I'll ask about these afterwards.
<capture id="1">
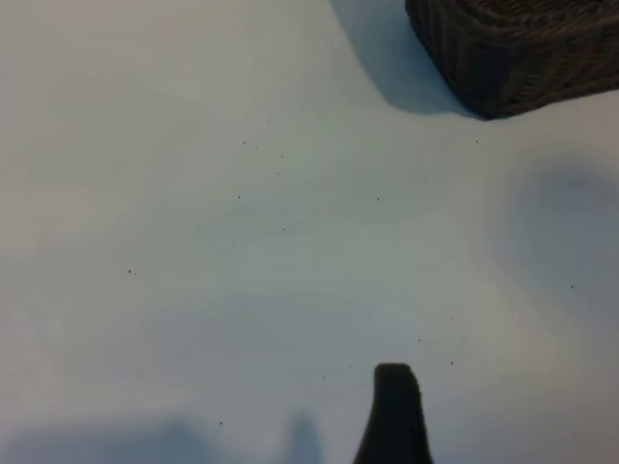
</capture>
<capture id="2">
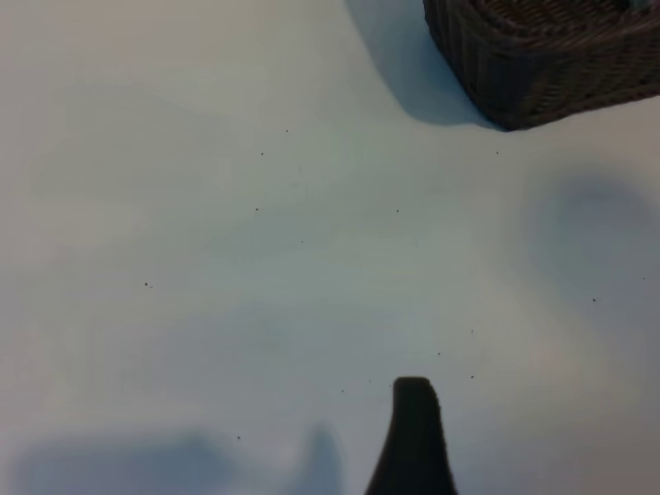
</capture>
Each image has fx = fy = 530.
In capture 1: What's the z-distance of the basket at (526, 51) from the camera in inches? 13.2 inches from the camera.
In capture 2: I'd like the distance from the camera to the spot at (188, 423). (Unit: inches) About 12.1 inches from the camera.
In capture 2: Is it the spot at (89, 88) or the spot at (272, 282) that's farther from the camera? The spot at (89, 88) is further.
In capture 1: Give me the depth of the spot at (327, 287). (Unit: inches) Approximately 13.5 inches.
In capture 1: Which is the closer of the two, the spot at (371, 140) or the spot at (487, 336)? The spot at (487, 336).
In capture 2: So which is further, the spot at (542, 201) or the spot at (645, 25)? The more distant is the spot at (542, 201).
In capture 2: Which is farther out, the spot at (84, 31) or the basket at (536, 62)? I'd go with the spot at (84, 31).
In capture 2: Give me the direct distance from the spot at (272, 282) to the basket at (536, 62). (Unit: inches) Close to 8.6 inches.
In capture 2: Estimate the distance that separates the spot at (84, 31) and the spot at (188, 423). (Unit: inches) Somewhere around 14.0 inches.
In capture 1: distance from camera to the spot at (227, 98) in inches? About 16.7 inches.
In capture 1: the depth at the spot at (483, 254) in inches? Maybe 13.9 inches.
